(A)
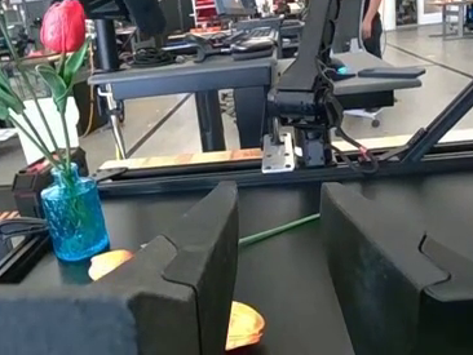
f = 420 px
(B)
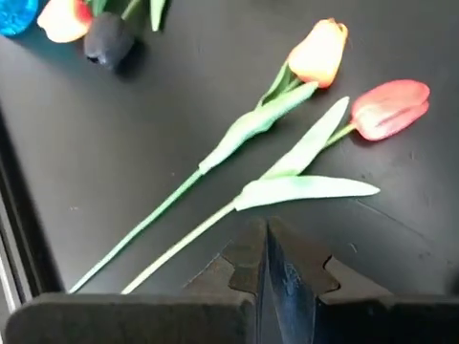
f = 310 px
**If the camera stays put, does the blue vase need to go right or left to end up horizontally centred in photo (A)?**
right

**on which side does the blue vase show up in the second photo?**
left

